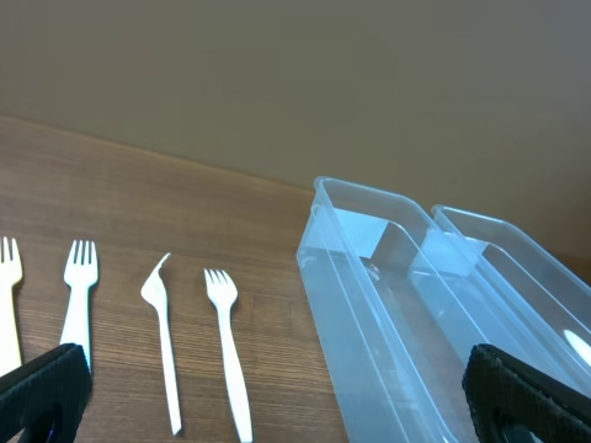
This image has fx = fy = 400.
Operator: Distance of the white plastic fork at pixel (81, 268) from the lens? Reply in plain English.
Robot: About 34 cm.
